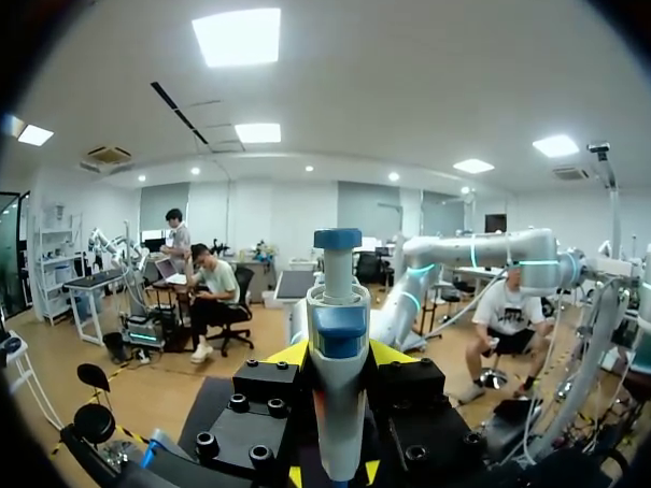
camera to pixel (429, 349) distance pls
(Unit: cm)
Roughly 221.8 centimeters
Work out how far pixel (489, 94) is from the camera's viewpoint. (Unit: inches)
Roughly 54.0 inches
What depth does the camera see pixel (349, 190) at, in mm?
Roughly 5488 millimeters
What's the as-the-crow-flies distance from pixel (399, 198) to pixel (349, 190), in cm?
Roughly 141.7 centimeters
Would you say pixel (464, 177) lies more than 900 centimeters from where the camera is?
No
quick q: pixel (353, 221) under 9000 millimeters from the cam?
Yes
